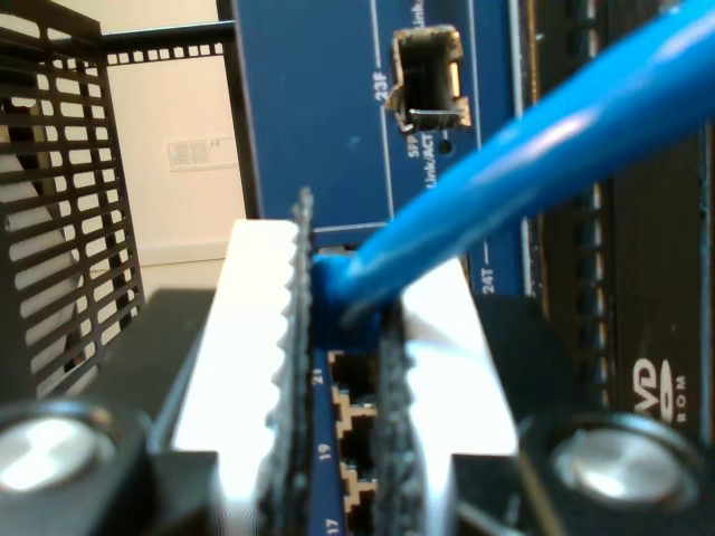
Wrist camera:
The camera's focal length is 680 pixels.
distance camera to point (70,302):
40.4 cm
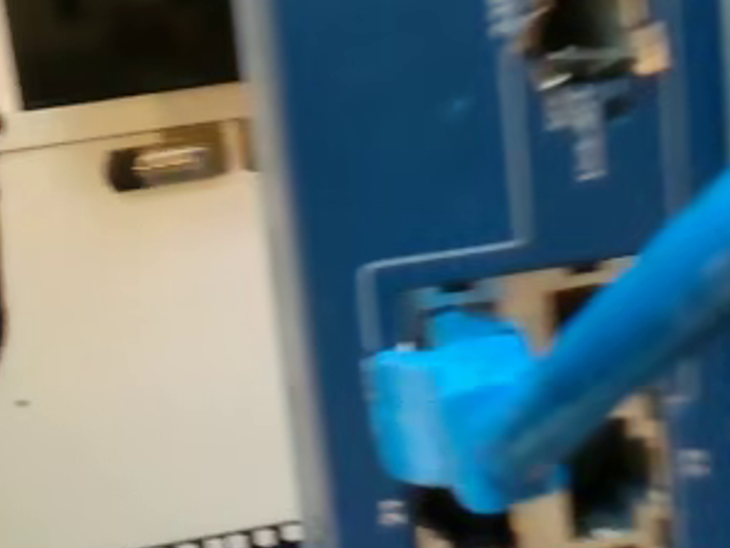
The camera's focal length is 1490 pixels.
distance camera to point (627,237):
14.8 cm
